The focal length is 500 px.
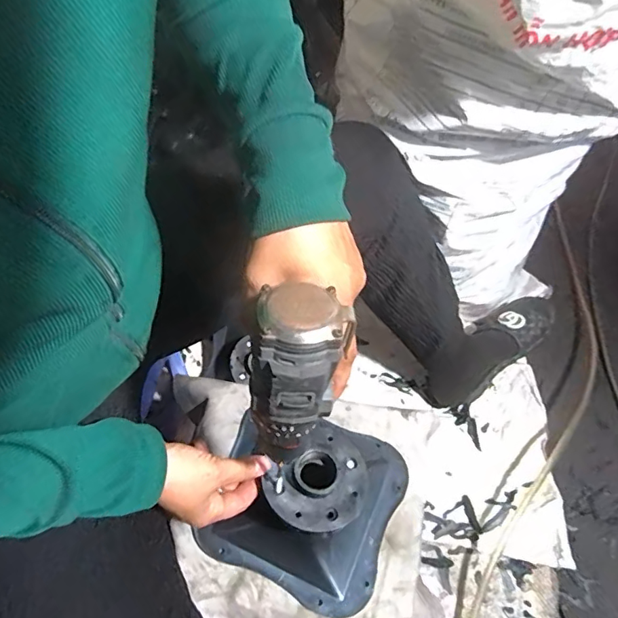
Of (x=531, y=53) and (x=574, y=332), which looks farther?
(x=574, y=332)

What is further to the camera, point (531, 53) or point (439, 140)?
point (439, 140)

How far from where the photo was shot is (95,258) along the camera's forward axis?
22.8cm

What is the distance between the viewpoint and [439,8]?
527 mm

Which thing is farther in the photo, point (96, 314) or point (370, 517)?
point (370, 517)

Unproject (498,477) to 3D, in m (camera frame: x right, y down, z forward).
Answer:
(0.307, 0.278, 0.827)

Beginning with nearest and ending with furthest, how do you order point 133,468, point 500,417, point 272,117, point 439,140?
1. point 272,117
2. point 133,468
3. point 439,140
4. point 500,417

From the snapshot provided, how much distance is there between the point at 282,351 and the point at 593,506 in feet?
2.622

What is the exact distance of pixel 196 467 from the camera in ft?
1.270

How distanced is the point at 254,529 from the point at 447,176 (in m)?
0.487

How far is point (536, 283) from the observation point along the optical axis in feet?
3.542

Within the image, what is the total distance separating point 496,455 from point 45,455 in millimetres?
730

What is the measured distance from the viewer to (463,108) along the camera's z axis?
0.578m

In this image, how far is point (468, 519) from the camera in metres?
0.782

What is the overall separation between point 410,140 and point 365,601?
1.708 ft

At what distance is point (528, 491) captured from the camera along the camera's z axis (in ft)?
2.664

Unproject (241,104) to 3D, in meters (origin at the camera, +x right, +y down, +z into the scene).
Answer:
(-0.043, -0.126, 0.321)

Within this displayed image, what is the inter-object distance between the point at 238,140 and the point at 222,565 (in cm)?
38.1

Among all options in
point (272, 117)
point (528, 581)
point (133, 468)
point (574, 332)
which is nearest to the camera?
point (272, 117)

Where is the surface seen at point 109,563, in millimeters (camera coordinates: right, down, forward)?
(-147, 188, 342)

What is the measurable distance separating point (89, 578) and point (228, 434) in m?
0.224

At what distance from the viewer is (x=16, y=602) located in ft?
0.992

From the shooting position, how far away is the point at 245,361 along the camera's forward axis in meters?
0.747
